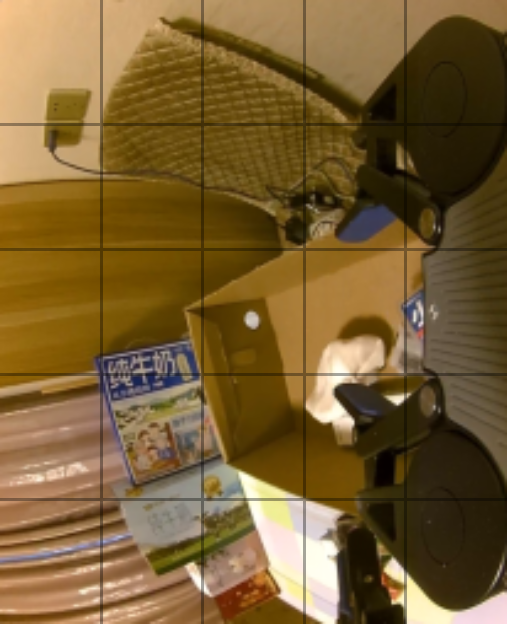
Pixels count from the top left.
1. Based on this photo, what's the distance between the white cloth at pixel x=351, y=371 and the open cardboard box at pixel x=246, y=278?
around 13.2 centimetres
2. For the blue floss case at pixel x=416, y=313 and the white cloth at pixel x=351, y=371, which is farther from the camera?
the white cloth
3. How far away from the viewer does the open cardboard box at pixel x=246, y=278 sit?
around 27.4 centimetres
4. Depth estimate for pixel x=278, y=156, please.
around 68.3 centimetres
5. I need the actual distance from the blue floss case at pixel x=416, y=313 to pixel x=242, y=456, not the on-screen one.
around 28.4 centimetres
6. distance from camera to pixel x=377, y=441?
around 7.6 centimetres
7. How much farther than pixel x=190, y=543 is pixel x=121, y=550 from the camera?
around 58.3 centimetres
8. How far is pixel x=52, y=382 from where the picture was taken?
around 58.2 centimetres
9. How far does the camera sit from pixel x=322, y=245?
around 21.2 centimetres
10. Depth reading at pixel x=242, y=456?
around 37.2 centimetres
